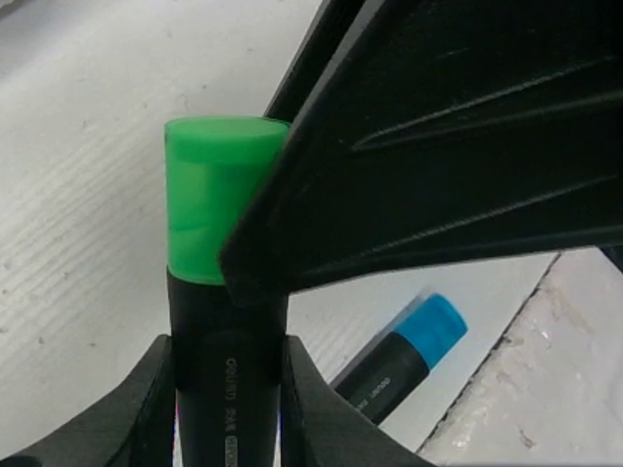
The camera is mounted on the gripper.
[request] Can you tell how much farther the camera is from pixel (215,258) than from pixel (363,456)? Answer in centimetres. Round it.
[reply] 5 centimetres
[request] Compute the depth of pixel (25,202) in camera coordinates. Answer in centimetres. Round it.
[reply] 25 centimetres
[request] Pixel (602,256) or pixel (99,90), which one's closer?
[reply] pixel (99,90)
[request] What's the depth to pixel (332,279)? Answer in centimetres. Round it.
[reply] 11 centimetres
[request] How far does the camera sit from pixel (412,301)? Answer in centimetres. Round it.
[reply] 31 centimetres
